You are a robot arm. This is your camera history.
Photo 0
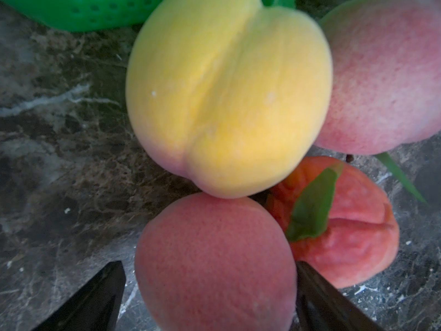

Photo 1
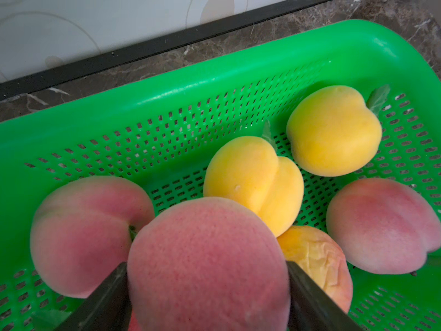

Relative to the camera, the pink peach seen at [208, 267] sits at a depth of seven centimetres.
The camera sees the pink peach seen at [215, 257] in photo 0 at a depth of seven centimetres.
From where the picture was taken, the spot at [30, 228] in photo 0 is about ten centimetres away.
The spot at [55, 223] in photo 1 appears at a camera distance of eleven centimetres.
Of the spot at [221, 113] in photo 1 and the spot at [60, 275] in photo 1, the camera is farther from the spot at [221, 113] in photo 1.
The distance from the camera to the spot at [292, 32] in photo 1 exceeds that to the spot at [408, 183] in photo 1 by eight centimetres.
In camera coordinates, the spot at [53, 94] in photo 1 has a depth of eighteen centimetres.
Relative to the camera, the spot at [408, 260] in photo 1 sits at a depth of sixteen centimetres.
